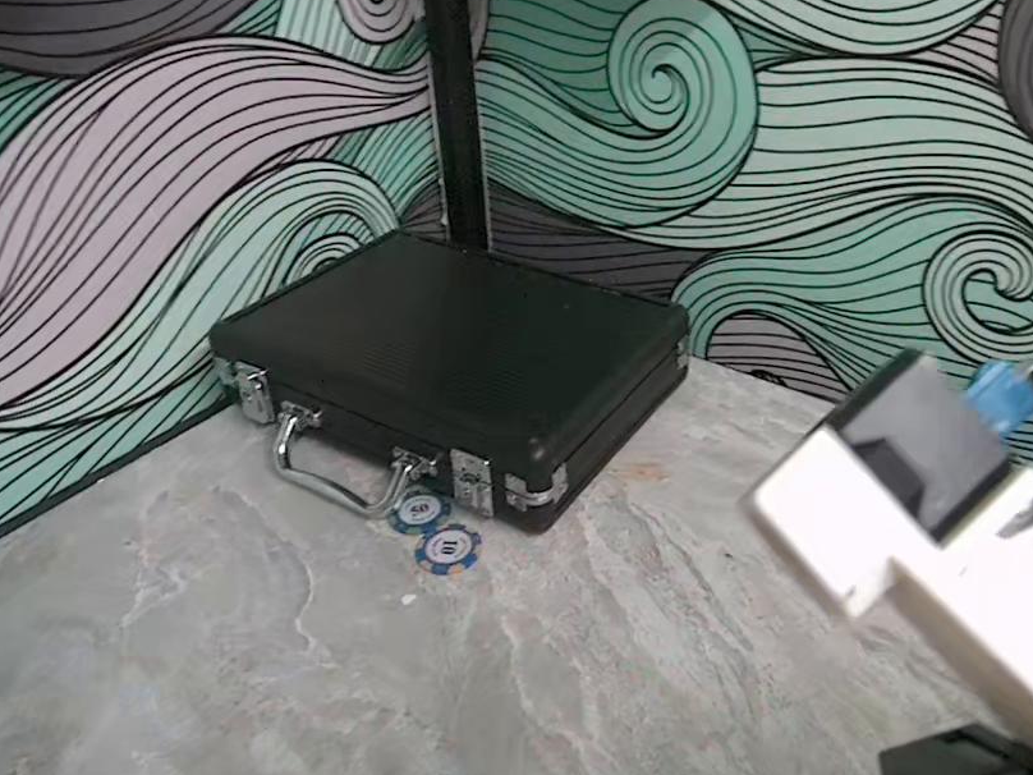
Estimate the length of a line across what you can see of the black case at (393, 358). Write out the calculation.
Real size: about 31.1 cm
Opposite edges: (237, 314), (634, 428)
Size in pixels = sqrt((634 - 237)^2 + (428 - 314)^2) = 413 px
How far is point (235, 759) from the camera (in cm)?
41.8
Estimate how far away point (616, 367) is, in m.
0.585
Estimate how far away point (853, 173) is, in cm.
65.6
